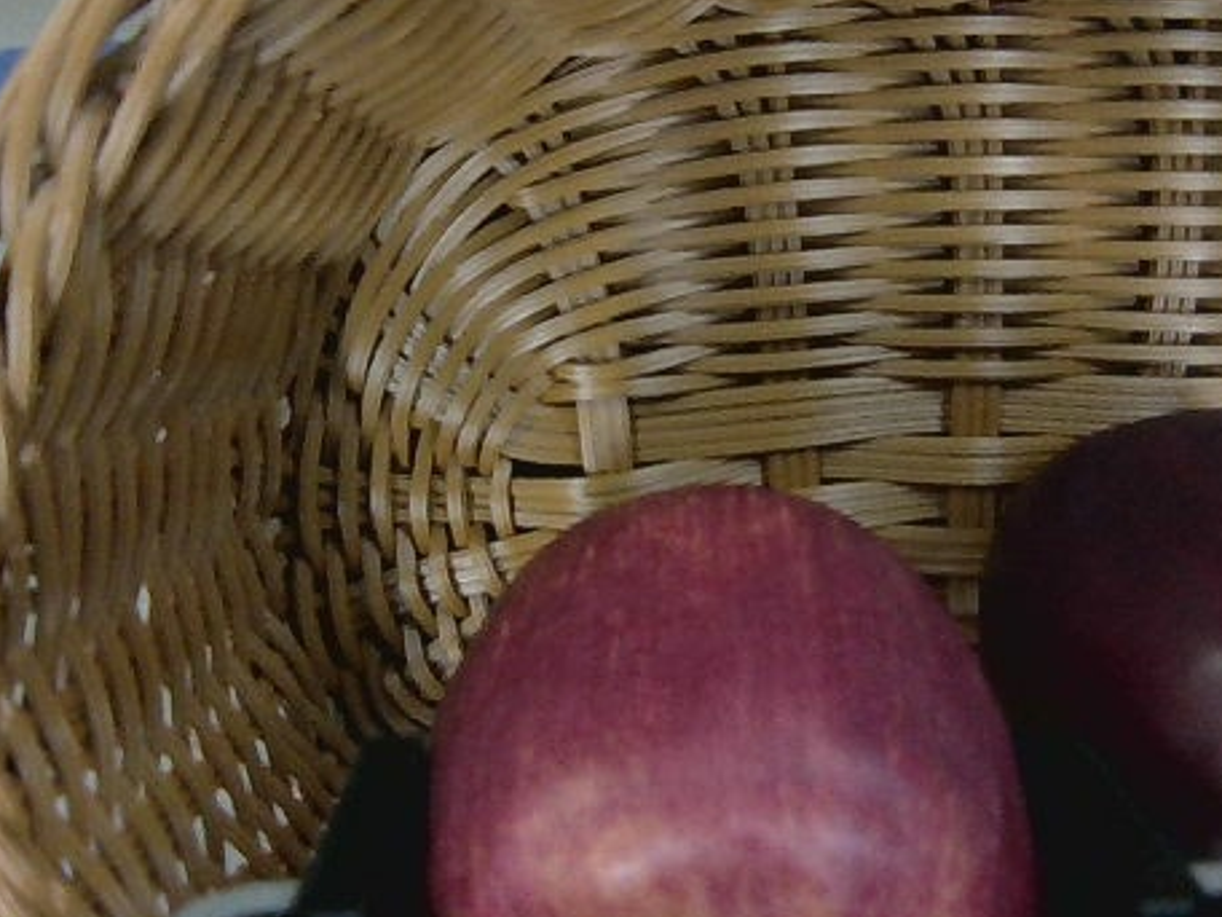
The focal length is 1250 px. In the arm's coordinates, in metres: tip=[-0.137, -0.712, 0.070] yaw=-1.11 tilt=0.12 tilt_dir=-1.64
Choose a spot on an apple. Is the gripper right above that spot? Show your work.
Apple: at (722, 752)
Where the gripper would land: (662, 622)
Offset right in the image ≈ -0.006 m, after correcting for the viewing angle (in raw pixels, the point is right of the landing spot)
Offset up in the image ≈ 0.026 m, after correcting for the viewing angle (in raw pixels, the point is below the landing spot)
Image right, in the arm's axes = (cos(yaw), sin(yaw)) = (cos(-1.11), sin(-1.11)) = (0.445, -0.896)
Image up, in the arm's axes = (-sin(yaw), cos(yaw)) = (0.896, 0.445)
Move = offset right × image right + offset up × image up = -0.006 × (0.445, -0.896) + 0.026 × (0.896, 0.445) = (0.021, 0.017) m
Goal = tip + move = (-0.137, -0.712) + (0.021, 0.017) = (-0.116, -0.695) m
Length of the move = √(0.021² + 0.017²) = 0.027 m
Lined up (within 0.02 m)? 0.027 ≥ 0.02, so no
